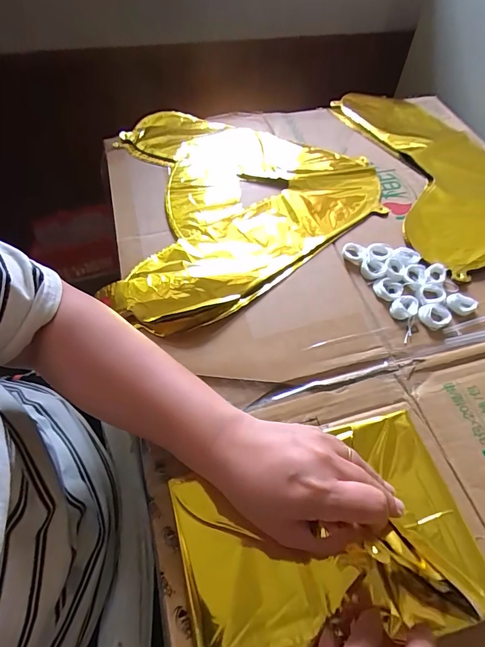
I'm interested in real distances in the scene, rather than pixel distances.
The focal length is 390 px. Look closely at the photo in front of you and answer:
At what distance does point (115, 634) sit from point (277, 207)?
0.505m

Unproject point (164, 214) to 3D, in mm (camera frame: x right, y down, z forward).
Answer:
(-99, -138, 490)

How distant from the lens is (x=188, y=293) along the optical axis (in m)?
0.413

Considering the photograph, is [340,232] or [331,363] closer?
[331,363]

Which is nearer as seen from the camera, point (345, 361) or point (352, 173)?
point (345, 361)

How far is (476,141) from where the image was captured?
64.7 cm

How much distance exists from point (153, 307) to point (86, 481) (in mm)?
200

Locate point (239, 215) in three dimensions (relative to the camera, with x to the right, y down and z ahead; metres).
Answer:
(-0.004, -0.137, 0.492)

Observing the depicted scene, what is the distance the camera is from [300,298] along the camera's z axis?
16.73 inches

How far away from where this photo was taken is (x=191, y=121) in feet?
2.036

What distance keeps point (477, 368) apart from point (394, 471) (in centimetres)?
14.7

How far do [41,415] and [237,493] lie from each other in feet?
0.928

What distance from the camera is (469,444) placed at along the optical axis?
33.6 cm

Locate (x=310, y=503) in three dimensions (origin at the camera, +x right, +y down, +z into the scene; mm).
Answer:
(42, 111, 238)

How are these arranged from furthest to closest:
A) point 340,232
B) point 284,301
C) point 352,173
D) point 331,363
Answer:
point 352,173 > point 340,232 > point 284,301 > point 331,363

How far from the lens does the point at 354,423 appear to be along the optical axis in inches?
13.51

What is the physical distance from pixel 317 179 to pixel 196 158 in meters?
0.177

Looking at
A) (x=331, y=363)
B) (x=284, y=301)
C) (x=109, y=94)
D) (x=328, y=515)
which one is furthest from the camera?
(x=109, y=94)

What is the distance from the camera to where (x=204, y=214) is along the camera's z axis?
1.594ft

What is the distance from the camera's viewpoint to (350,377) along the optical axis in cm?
37.2

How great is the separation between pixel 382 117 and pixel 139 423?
66.6cm

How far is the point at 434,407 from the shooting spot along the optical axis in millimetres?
356
